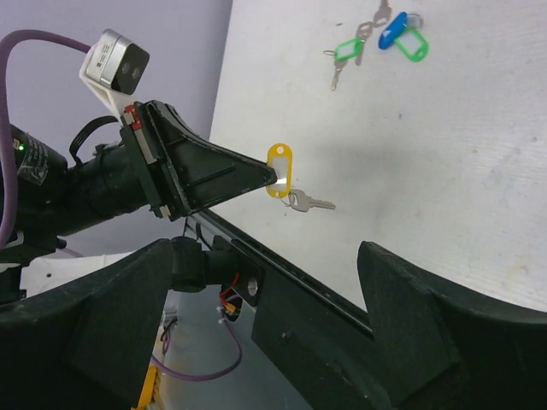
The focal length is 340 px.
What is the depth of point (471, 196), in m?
0.294
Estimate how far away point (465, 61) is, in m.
0.308
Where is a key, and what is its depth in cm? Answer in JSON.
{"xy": [338, 64], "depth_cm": 45.3}
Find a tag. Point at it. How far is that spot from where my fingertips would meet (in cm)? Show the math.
Where the fingertips would meet: at (265, 246), depth ≈ 14.9 cm
Tag: at (279, 154), depth ≈ 29.1 cm
Forward = object depth - fingertip depth = 29.1 - 14.9 = 14.2 cm
Right of the fingertips ≈ 1.0 cm
Down from the fingertips ≈ -6.2 cm
Total distance = √(forward² + right² + down²) = √(14.2² + 1.0² + (-6.2)²) = 15.5 cm
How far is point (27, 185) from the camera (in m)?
0.247
